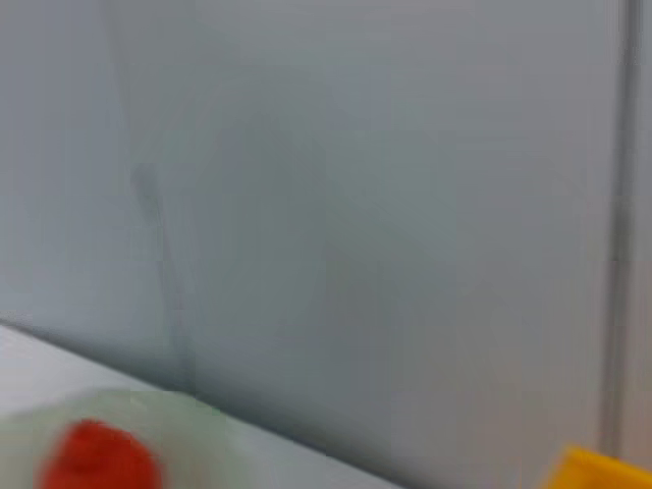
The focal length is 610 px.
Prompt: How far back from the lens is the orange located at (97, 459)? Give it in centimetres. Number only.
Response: 43.4

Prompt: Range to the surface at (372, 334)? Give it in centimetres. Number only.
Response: 47.7

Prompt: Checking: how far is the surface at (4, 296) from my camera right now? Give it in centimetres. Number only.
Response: 71.2

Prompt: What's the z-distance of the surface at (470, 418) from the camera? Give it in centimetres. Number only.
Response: 46.1

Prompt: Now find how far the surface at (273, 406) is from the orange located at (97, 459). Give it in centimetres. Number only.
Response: 16.5

